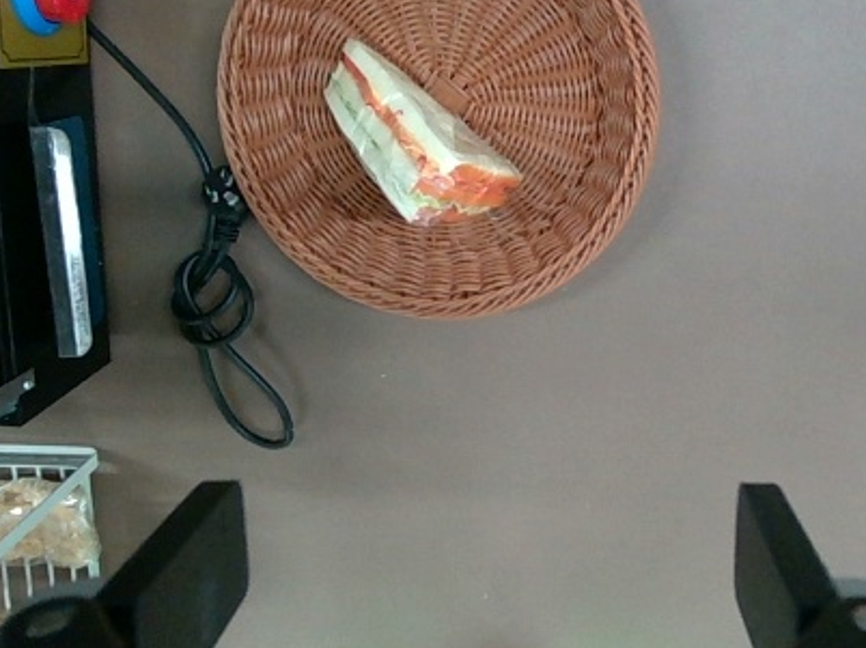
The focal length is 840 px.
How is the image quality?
Fairly clear but slightly soft and grainy.
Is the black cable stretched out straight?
No, it's looped and knotted.
how far the sandwich at [414, 138] from gripper fingers
Tell me briefly.
0.368 m.
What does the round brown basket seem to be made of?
It seems to be made of woven wicker or a similar material.
